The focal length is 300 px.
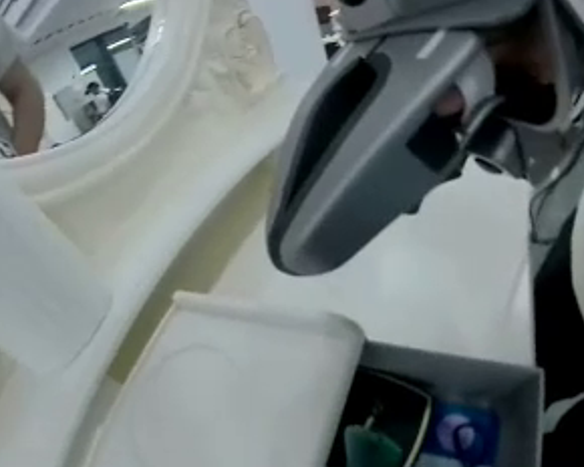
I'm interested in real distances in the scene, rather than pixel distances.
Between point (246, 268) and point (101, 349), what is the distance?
0.586ft

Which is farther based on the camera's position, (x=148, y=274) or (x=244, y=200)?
(x=244, y=200)

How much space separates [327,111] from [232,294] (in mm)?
236

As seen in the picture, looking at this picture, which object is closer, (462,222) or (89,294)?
(89,294)

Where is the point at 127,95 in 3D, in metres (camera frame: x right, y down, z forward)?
(-0.195, -0.168, 0.358)

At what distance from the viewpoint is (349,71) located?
0.131 m

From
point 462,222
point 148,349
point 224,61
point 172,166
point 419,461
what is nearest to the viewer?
point 419,461

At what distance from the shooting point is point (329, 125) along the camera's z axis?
0.448ft

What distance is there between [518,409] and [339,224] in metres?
0.144

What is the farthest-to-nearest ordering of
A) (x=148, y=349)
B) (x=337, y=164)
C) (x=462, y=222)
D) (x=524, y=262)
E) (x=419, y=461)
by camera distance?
(x=462, y=222) > (x=524, y=262) > (x=148, y=349) > (x=419, y=461) > (x=337, y=164)

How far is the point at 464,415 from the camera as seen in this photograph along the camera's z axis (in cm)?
14.3

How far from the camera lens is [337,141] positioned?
11.3 cm

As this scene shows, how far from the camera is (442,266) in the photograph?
260 mm

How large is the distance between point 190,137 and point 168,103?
56 millimetres

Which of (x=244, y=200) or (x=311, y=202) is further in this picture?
(x=244, y=200)

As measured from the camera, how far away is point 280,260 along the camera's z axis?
0.391 ft

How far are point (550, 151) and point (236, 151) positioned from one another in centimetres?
32.5

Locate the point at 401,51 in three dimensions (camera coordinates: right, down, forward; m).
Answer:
(0.037, -0.070, 0.106)

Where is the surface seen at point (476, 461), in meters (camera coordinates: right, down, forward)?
(0.104, 0.130, 0.120)

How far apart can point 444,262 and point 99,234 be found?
351 millimetres

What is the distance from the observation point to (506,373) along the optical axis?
0.118 meters

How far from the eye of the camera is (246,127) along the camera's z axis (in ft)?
1.472

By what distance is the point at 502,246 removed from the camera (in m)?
0.254
